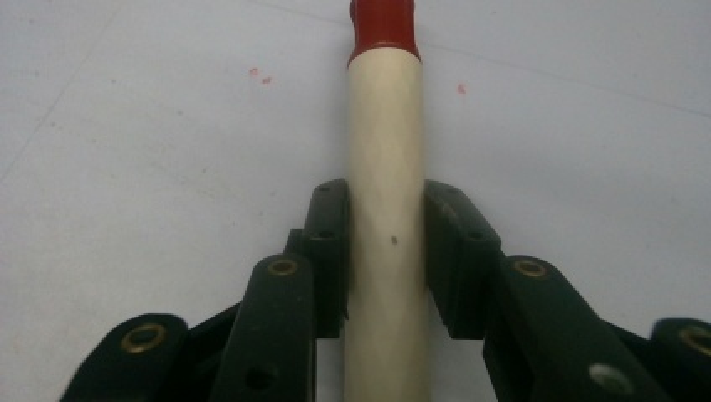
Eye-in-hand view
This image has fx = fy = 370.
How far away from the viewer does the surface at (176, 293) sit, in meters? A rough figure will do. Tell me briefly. From the lens, the surface at (176, 293) is about 0.11 meters away.
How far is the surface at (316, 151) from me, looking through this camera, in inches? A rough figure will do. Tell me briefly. From where the picture was taken, the surface at (316, 151) is about 5 inches away.
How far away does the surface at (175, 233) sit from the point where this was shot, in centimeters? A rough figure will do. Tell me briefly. The depth of the surface at (175, 233) is 11 centimeters.
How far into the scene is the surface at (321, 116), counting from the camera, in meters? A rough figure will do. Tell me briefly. Looking through the camera, the surface at (321, 116) is about 0.13 meters away.
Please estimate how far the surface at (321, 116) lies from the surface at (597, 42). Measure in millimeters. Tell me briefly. The straight-line distance between the surface at (321, 116) and the surface at (597, 42) is 118 millimeters.
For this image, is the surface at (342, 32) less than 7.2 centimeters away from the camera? No
